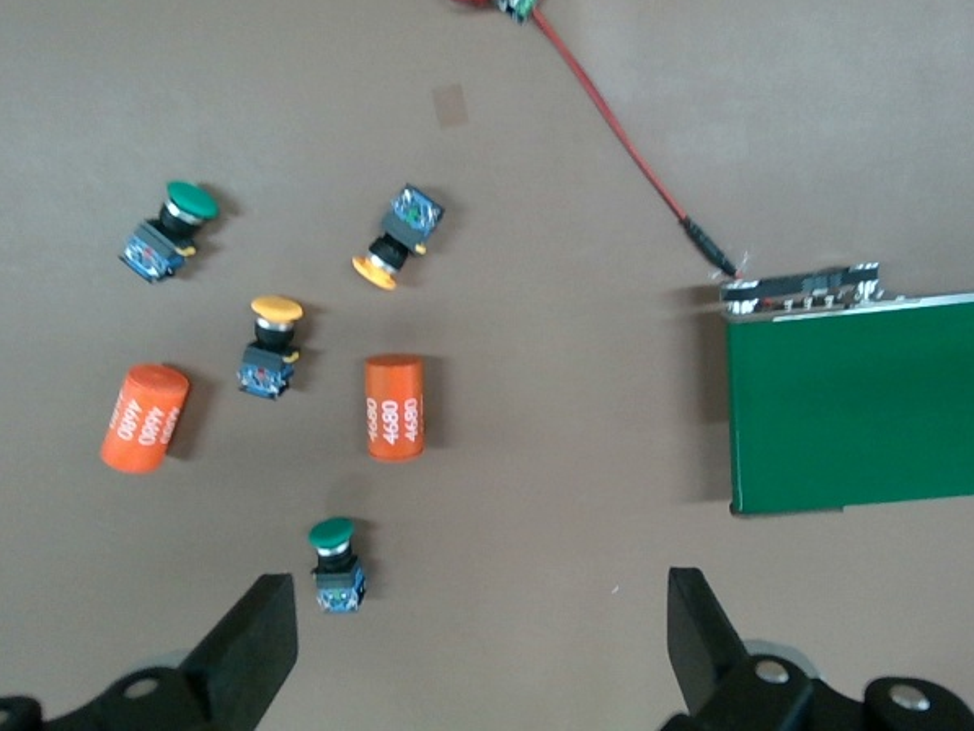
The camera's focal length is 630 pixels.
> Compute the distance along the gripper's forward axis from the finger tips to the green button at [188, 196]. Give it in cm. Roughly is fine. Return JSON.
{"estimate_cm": 33}
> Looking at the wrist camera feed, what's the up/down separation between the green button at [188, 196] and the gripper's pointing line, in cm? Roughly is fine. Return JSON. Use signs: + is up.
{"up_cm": 15}
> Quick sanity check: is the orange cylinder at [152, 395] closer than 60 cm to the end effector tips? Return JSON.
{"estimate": true}
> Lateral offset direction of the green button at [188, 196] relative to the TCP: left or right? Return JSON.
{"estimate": "left"}
